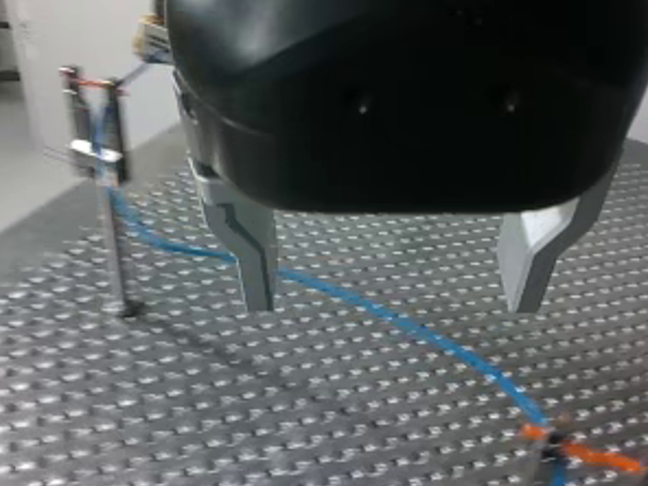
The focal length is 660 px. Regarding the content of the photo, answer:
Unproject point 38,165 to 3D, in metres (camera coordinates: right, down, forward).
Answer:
(-0.798, -0.217, 1.892)

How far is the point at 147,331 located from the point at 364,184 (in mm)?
383

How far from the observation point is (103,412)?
389 mm

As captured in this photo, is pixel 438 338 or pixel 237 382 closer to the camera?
pixel 237 382

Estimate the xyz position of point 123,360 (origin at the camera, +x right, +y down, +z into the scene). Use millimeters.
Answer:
(-127, 74, 423)

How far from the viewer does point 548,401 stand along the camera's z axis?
0.43 m

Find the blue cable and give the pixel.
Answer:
[386, 314]

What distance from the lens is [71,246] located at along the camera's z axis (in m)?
0.51

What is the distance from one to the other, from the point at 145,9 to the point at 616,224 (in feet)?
4.06

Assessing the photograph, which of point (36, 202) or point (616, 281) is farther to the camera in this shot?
point (36, 202)

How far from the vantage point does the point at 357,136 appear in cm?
8.3

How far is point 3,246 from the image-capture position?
1.654ft

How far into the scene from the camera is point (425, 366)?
43.9 centimetres

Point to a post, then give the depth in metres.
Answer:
(103,156), 0.381 metres

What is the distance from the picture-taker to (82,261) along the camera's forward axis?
498 mm

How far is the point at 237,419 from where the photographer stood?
39.5 centimetres

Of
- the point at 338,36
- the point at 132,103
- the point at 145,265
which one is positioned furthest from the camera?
the point at 132,103

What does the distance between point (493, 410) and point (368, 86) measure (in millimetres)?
372
